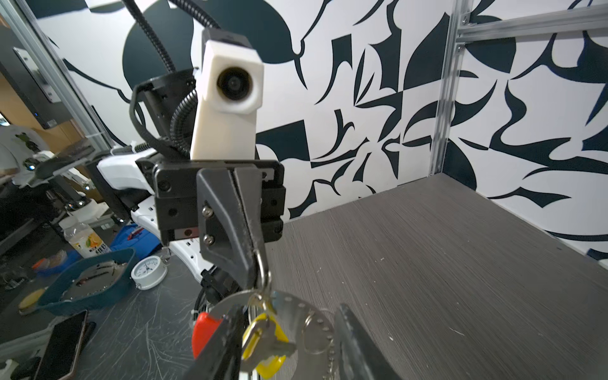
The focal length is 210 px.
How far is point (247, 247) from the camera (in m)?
0.114
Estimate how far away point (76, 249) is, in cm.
68.3
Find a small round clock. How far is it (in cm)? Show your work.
Pixel: (148, 272)
Endpoints: (141, 260), (156, 285)
Span in the image = sqrt((156 - 141)**2 + (285 - 260)**2) = 29 px
True span ~ 9.2 cm
Distance = focal length * true span / span in the image = 210 * 9.2 / 29 = 66.6 cm
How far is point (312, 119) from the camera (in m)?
0.667
